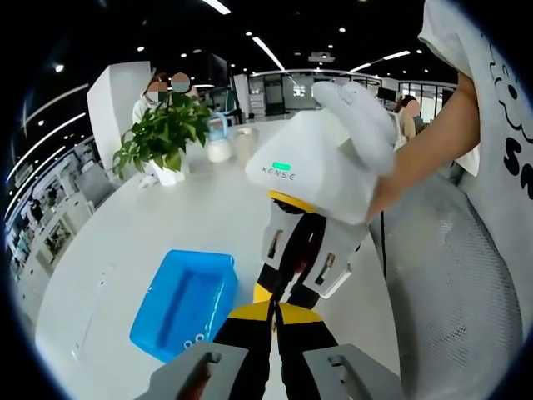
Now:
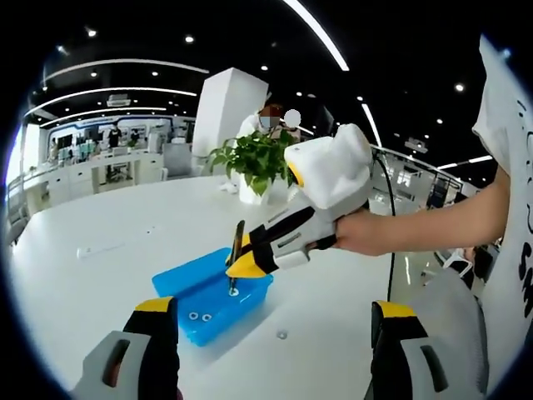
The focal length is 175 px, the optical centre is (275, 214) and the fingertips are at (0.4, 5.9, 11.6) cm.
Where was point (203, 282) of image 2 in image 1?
[172, 303]
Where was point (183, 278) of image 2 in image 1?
[154, 315]
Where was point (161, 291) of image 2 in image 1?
[145, 344]
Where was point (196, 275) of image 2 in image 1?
[162, 301]
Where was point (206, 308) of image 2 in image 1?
[195, 328]
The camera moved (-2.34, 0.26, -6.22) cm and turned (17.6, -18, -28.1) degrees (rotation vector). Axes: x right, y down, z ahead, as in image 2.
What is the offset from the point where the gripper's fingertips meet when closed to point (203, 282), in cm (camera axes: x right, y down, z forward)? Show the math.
Match in image 1: (172, 303)
Lens distortion: too large to triangulate
Estimated depth ≈ 29.4 cm
Right of the camera ≈ -13.6 cm
Down from the camera ≈ 12.7 cm
Offset = (right, down, depth) − fingertips = (-13.6, 12.7, 29.4) − (0.4, 5.9, 11.6) = (-14.0, 6.8, 17.8) cm
Between the fingers? no
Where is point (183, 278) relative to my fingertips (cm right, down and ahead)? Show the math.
Match in image 1: (154, 315)
Lens distortion: too large to triangulate
Estimated depth ≈ 26.0 cm
Right of the camera ≈ -16.0 cm
Down from the camera ≈ 11.1 cm
Offset = (right, down, depth) − fingertips = (-16.0, 11.1, 26.0) − (0.4, 5.9, 11.6) = (-16.4, 5.2, 14.4) cm
Between the fingers? no
